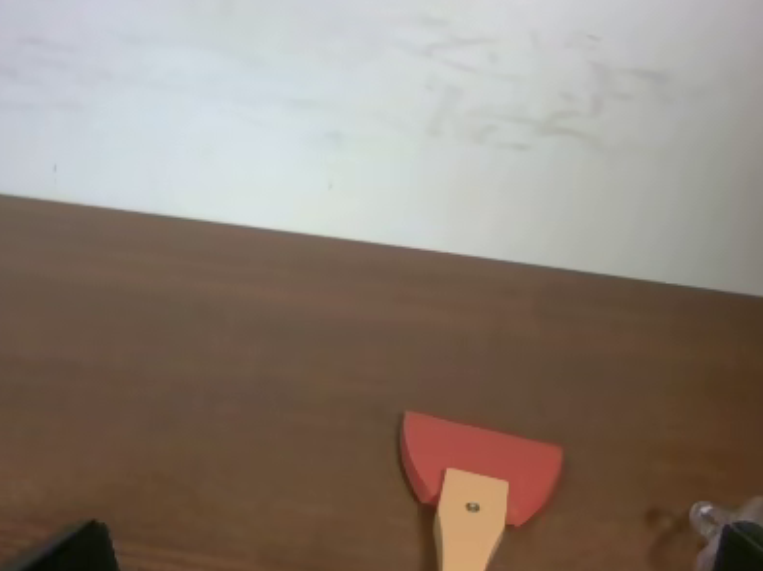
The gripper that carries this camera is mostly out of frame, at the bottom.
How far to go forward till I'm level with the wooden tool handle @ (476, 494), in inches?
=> approx. 7.4in
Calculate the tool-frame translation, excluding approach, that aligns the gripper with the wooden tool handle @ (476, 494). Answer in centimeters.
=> 3.2cm to the right / 14.5cm down
